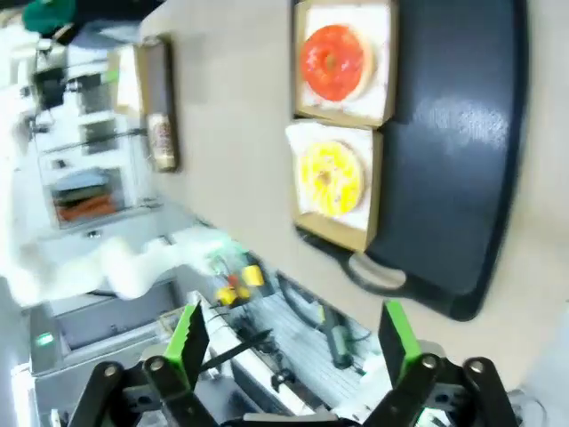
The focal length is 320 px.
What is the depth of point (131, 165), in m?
3.89
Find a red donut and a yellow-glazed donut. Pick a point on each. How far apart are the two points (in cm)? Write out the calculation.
Red donut: at (334, 55), depth ≈ 31.3 cm
Yellow-glazed donut: at (331, 171), depth ≈ 37.5 cm
Gap across the image ≈ 11.9 cm
Depth gap = 37.5 - 31.3 = 6.2 cm
Distance = √(gap across the image² + depth gap²) = √(11.9² + 6.2²) = 13.4 cm
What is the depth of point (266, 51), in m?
0.46
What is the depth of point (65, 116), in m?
3.16
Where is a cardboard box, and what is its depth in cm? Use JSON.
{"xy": [336, 116], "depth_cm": 35.5}
